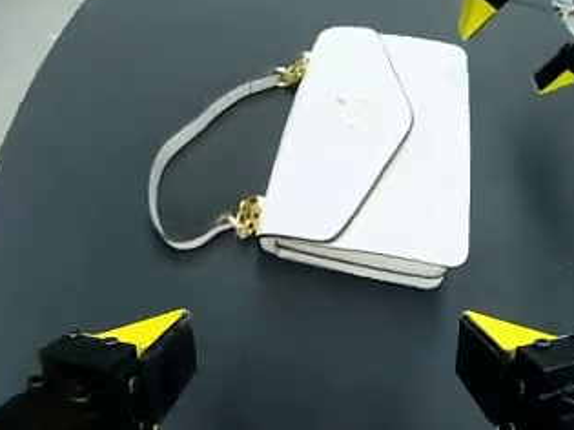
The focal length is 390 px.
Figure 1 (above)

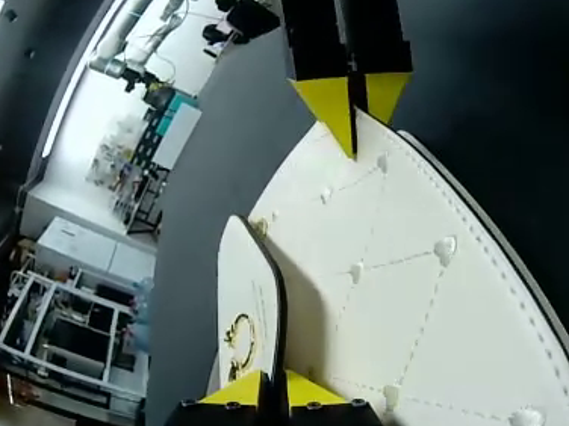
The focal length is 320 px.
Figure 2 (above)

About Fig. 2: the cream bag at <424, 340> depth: 3.2in
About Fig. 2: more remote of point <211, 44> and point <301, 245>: Point <211, 44>
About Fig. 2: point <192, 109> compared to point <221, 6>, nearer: Point <192, 109>
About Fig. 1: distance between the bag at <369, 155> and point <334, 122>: 1.4in
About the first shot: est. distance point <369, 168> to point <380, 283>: 3.5in
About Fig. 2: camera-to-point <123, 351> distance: 133.4in
